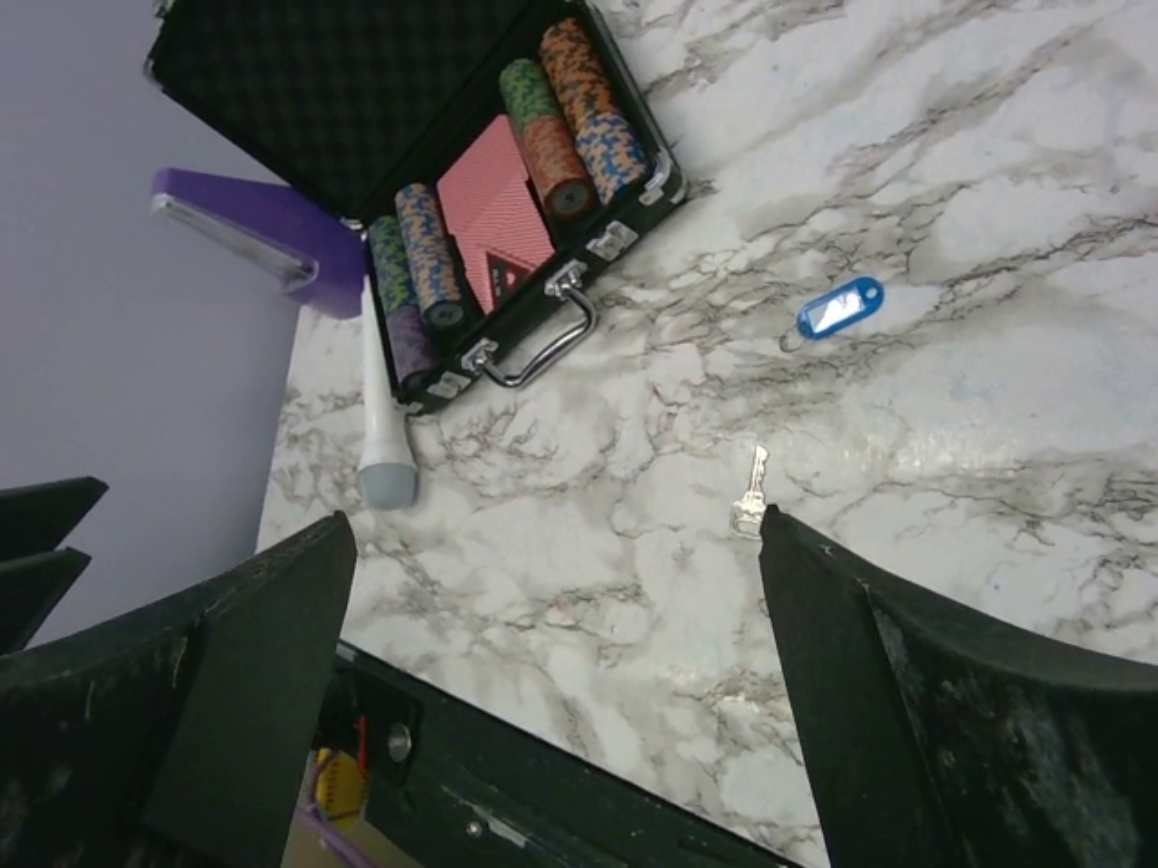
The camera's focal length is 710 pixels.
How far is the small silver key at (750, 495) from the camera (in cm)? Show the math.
True size ≈ 5.2 cm
Endpoints: (742, 536), (761, 448)
Size in pixels = √((761 − 742)² + (536 − 448)²) = 90 px
Depth = focal length × true size ÷ size in pixels = 710 × 5.2 ÷ 90 = 41.0 cm
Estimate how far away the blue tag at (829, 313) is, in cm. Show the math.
True size ≈ 4.9 cm
Endpoints: (798, 329), (882, 287)
Size in pixels = √((882 − 798)² + (329 − 287)²) = 94 px
Depth = focal length × true size ÷ size in pixels = 710 × 4.9 ÷ 94 = 37.0 cm
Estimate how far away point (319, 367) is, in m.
0.770
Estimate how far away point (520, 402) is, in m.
0.551
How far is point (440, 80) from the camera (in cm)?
59.7
